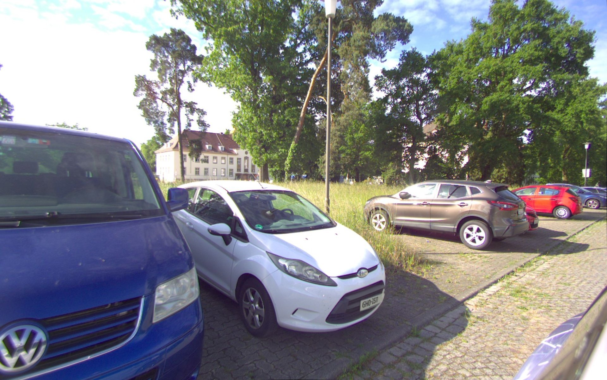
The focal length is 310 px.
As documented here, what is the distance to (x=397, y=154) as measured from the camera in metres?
46.6

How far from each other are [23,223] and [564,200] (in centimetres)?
1844

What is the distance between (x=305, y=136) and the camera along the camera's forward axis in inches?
1331

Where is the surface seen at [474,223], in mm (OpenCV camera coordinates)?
(4167, 855, 7468)

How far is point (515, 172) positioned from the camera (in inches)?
2221

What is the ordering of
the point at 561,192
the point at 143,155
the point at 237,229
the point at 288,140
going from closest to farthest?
the point at 143,155
the point at 237,229
the point at 561,192
the point at 288,140

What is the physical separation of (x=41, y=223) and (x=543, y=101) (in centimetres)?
5238

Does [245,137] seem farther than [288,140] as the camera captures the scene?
Yes

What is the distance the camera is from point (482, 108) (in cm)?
4263

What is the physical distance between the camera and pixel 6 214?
5.46 ft

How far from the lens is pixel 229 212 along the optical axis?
5559mm

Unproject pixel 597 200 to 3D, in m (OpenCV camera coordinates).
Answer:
(19.84, 0.92, 20.87)

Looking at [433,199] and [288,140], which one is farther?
[288,140]

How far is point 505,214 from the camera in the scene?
7048 mm

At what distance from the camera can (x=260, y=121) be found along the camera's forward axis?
107 feet

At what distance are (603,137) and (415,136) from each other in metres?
47.8

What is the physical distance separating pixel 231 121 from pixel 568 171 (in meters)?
70.3

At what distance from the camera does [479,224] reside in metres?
7.41

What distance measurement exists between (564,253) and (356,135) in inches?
2027

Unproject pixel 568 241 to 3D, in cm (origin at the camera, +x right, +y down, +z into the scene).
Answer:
(734, 144, 856)

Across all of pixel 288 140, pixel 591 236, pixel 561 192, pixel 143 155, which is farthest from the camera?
pixel 288 140

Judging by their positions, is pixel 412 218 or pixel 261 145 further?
pixel 261 145

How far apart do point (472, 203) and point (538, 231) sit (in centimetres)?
448
